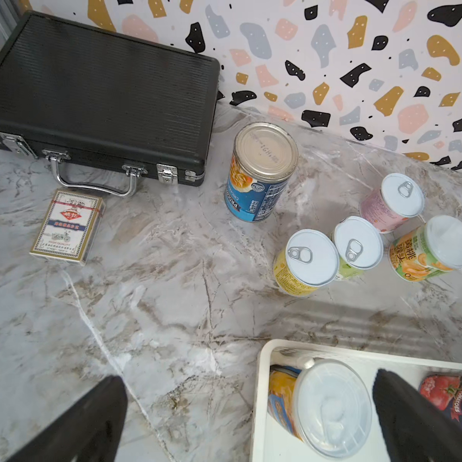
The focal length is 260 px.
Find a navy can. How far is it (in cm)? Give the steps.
Location: (266, 151)
Opposite edges: (230, 166), (288, 178)
Size in the image = sqrt((288 - 230)^2 + (178 - 166)^2) = 59 px
True size ≈ 7.6 cm
Depth = focal length * true size / size in the image = 260 * 7.6 / 59 = 33.5 cm
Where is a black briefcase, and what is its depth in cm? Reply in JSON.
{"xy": [91, 97], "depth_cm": 36.0}
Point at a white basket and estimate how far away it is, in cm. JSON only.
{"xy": [276, 445], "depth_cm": 31.0}
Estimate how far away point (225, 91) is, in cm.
49.4
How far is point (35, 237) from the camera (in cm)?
34.1
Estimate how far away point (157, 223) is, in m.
0.380
